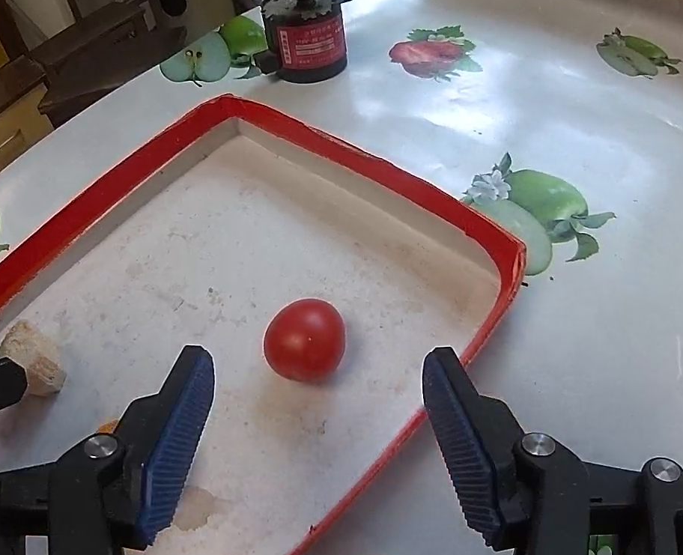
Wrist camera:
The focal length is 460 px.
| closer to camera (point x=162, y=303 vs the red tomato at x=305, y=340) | red tomato at x=305, y=340 |
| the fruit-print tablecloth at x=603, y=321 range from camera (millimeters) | 189 |
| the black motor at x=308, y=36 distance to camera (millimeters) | 283 |
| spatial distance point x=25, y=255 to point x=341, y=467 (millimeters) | 196 |
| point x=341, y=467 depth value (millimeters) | 167 |
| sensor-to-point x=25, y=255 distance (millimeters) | 209 |
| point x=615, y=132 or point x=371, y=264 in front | point x=371, y=264 |
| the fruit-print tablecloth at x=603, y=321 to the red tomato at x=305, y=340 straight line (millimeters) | 136 |
